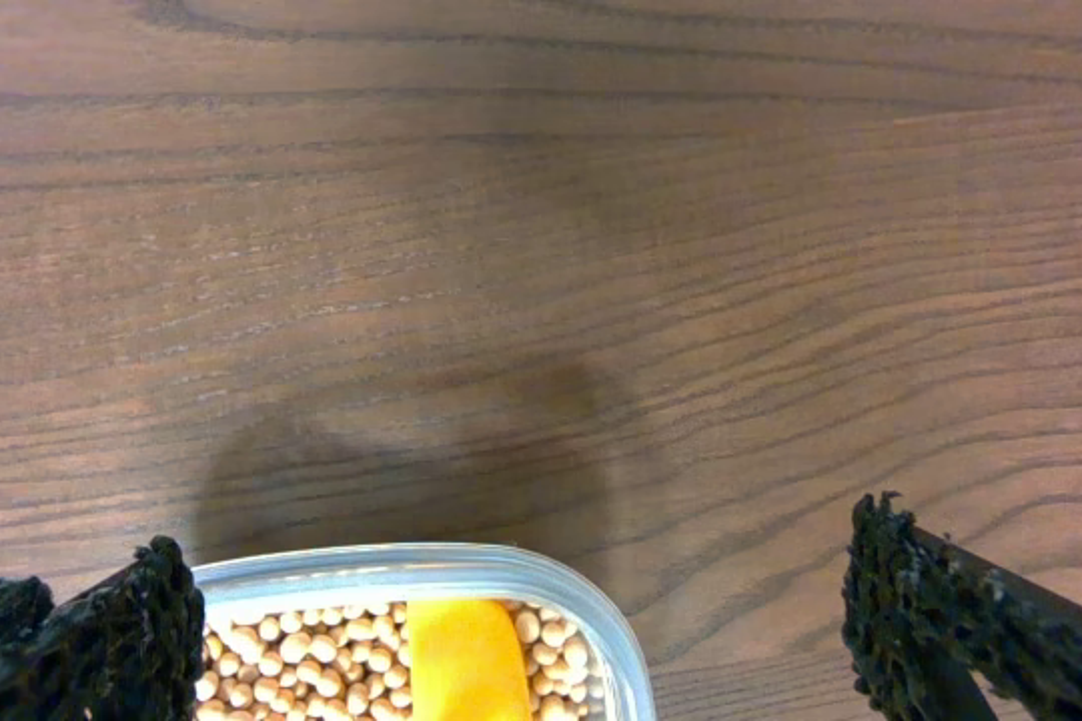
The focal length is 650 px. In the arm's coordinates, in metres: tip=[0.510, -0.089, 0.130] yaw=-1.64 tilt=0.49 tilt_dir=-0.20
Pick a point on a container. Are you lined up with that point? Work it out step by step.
Container: pixel (395, 571)
Where the gripper would land: (478, 476)
Offset right in the image ≈ -0.022 m
Offset up in the image ≈ -0.015 m
Image right, in the arm's axes = (cos(yaw), sin(yaw)) = (cos(-1.64), sin(-1.64)) = (-0.069, -0.998)
Image up, in the arm's axes = (-sin(yaw), cos(yaw)) = (0.998, -0.069)
Move = offset right × image right + offset up × image up = -0.022 × (-0.069, -0.998) + (-0.015) × (0.998, -0.069) = (-0.013, 0.023) m
Target = tip + move = (0.510, -0.089) + (-0.013, 0.023) = (0.497, -0.066) m
Distance to move = √((-0.013)² + 0.023²) = 0.026 m
Lined up (within 0.02 m)? 0.026 ≥ 0.02, so no
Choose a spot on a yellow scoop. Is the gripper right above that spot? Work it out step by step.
Yellow scoop: pixel (465, 651)
Where the gripper would land: (478, 476)
Offset right in the image ≈ -0.004 m
Offset up in the image ≈ -0.038 m
Image right, in the arm's axes = (cos(yaw), sin(yaw)) = (cos(-1.64), sin(-1.64)) = (-0.069, -0.998)
Image up, in the arm's axes = (-sin(yaw), cos(yaw)) = (0.998, -0.069)
Move = offset right × image right + offset up × image up = -0.004 × (-0.069, -0.998) + (-0.038) × (0.998, -0.069) = (-0.038, 0.007) m
Target = tip + move = (0.510, -0.089) + (-0.038, 0.007) = (0.472, -0.082) m
Distance to move = √((-0.038)² + 0.007²) = 0.039 m
Lined up (within 0.02 m)? 0.039 ≥ 0.02, so no
